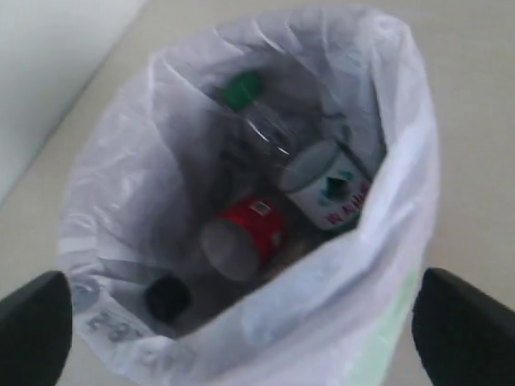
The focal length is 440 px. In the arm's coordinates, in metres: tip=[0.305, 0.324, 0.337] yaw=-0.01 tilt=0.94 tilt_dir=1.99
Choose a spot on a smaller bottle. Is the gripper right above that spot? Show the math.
Smaller bottle: at (321, 178)
Where the gripper would land: (358, 347)
Gap right in the image ≈ -0.039 m
Gap up in the image ≈ 0.142 m
Image right, in the arm's axes = (cos(yaw), sin(yaw)) = (cos(-0.01), sin(-0.01)) = (1.000, -0.010)
Image up, in the arm's axes = (-sin(yaw), cos(yaw)) = (0.010, 1.000)
Move = gap right × image right + gap up × image up = -0.039 × (1.000, -0.010) + 0.142 × (0.010, 1.000) = (-0.038, 0.142) m
New position = tip + move = (0.305, 0.324) + (-0.038, 0.142) = (0.267, 0.466) m
Distance to move = √((-0.038)² + 0.142²) = 0.147 m
Lined up (within 0.02 m)? 0.147 ≥ 0.02, so no
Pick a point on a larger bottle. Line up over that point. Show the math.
Larger bottle: at (269, 131)
Where the gripper would land: (358, 347)
Gap right in the image ≈ -0.077 m
Gap up in the image ≈ 0.187 m
Image right, in the arm's axes = (cos(yaw), sin(yaw)) = (cos(-0.01), sin(-0.01)) = (1.000, -0.010)
Image up, in the arm's axes = (-sin(yaw), cos(yaw)) = (0.010, 1.000)
Move = gap right × image right + gap up × image up = -0.077 × (1.000, -0.010) + 0.187 × (0.010, 1.000) = (-0.075, 0.188) m
New position = tip + move = (0.305, 0.324) + (-0.075, 0.188) = (0.230, 0.512) m
Distance to move = √((-0.075)² + 0.188²) = 0.202 m
Already lined up (within 0.02 m)? 0.202 ≥ 0.02, so no
